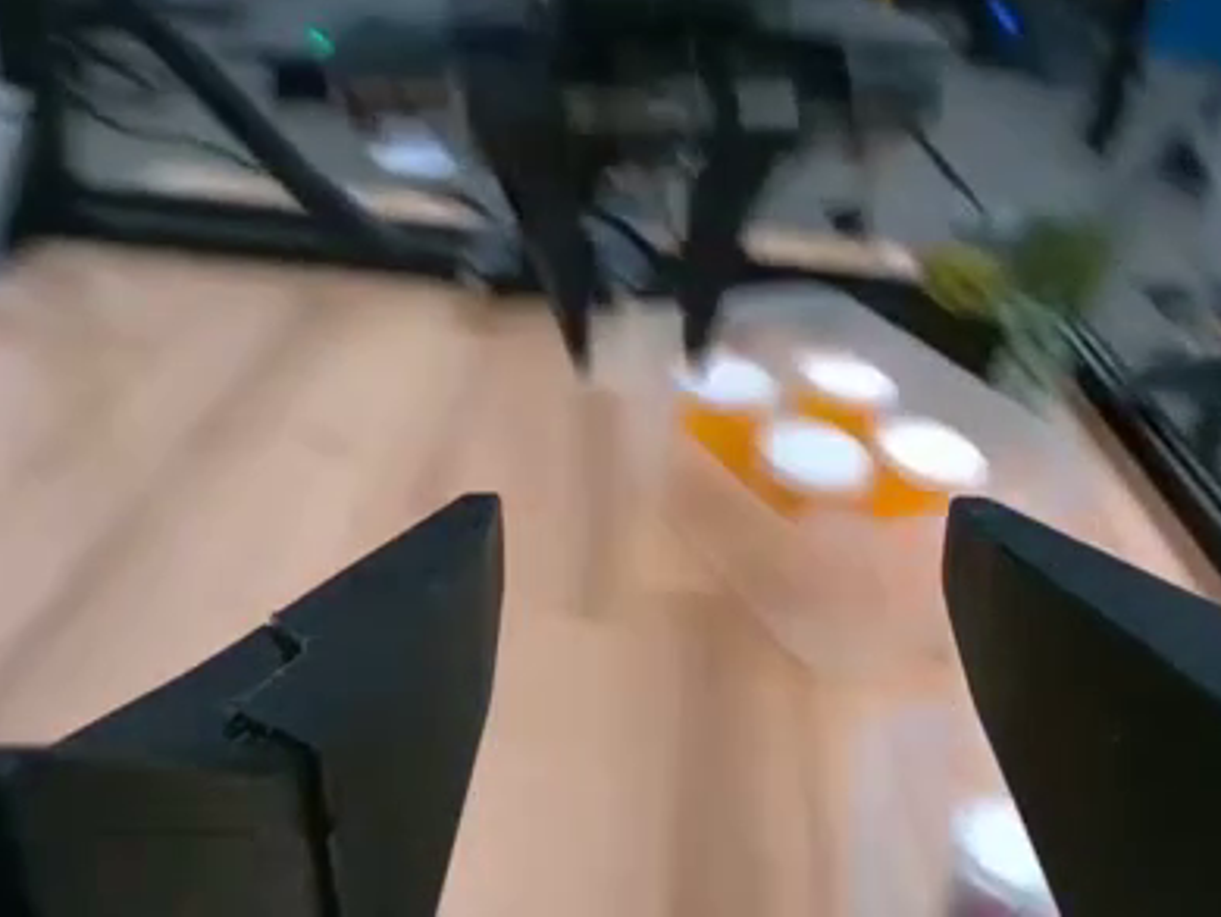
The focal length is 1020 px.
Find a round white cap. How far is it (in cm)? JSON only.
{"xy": [818, 461], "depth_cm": 43.6}
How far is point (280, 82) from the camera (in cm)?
110.3
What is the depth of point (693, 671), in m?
0.408
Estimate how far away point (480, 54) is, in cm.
28.3
